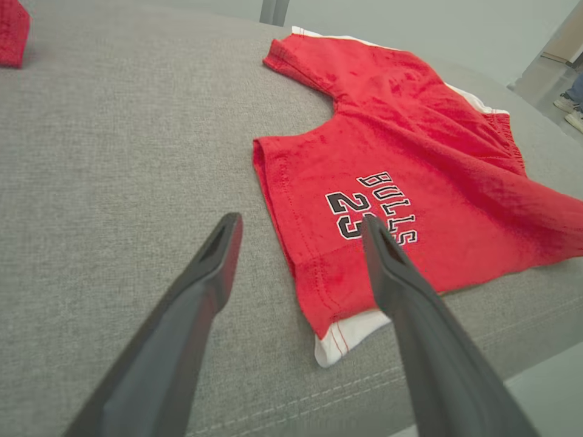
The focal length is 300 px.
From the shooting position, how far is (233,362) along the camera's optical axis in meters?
0.142

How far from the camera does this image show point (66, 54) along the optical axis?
0.215 m

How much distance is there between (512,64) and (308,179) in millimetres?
1152

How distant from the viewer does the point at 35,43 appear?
21.5 cm

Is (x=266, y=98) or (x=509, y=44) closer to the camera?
(x=266, y=98)

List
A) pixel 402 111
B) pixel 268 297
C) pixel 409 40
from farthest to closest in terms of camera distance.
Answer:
pixel 409 40 > pixel 402 111 > pixel 268 297

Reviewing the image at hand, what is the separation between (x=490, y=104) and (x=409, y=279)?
1.557 ft

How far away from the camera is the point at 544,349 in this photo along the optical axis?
0.242 meters

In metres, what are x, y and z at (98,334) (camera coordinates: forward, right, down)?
(0.127, -0.084, 0.051)

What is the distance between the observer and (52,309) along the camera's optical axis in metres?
0.125

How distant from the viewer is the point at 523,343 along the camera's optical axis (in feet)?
0.741

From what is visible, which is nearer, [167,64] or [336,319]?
[336,319]

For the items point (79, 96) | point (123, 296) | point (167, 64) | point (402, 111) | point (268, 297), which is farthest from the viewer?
point (402, 111)

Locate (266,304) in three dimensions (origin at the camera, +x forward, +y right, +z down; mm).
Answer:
(157, -14, 45)

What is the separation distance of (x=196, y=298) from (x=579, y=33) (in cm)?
407.8

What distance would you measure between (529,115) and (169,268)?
0.578 m

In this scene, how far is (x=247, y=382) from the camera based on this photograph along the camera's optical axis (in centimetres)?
14.1

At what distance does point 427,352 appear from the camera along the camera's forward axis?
0.210ft

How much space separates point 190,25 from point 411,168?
27.8 cm

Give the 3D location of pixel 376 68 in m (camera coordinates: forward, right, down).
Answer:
(0.326, 0.094, -0.168)

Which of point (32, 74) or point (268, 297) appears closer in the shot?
point (268, 297)

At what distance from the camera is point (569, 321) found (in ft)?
0.833

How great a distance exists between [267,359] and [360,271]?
0.070 m
